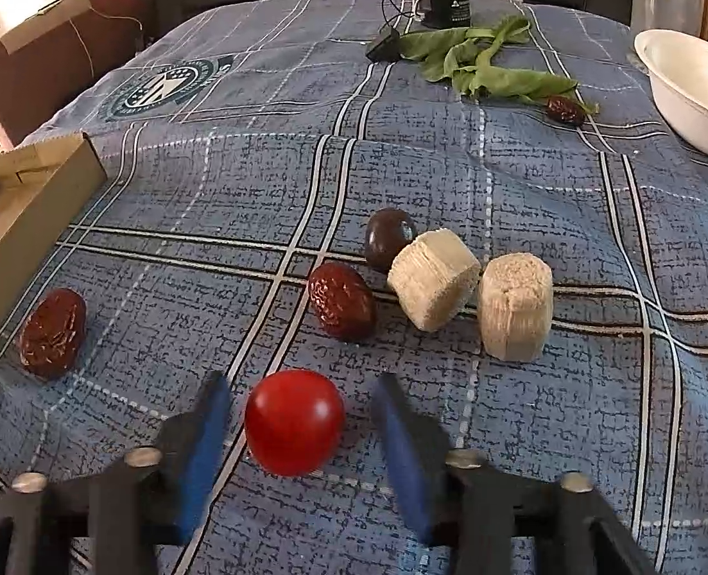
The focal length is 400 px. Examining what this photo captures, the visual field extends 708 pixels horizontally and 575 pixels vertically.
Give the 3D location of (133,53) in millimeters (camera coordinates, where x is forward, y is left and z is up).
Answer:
(1282, 913, 1020)

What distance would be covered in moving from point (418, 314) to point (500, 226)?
0.065m

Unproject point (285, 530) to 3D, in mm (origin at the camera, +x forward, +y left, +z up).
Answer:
(103, 18, -75)

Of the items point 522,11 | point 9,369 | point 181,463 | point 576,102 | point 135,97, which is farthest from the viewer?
point 522,11

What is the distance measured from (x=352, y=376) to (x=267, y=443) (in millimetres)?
42

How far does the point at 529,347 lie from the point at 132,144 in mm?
270

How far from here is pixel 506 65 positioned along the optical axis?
0.277 meters

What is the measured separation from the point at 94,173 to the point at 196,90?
0.461 ft

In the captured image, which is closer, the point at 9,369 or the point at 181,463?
the point at 181,463

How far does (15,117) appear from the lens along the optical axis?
95.5cm

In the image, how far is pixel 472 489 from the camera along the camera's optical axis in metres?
0.067

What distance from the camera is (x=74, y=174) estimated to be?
207 millimetres

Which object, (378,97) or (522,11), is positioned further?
(522,11)

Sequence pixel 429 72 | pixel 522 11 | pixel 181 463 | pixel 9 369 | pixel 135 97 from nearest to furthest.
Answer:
pixel 181 463 → pixel 9 369 → pixel 429 72 → pixel 135 97 → pixel 522 11

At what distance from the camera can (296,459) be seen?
0.103 m

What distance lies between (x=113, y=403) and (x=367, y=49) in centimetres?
32.4

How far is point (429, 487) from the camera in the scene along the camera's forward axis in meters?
0.070

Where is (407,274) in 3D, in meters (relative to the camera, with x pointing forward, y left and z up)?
(0.134, -0.018, 0.004)

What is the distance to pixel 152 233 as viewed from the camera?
19.5cm

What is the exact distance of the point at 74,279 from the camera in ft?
0.591

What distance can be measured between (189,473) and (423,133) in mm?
200

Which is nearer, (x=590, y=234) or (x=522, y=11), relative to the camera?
(x=590, y=234)

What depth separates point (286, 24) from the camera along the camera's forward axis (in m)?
0.415
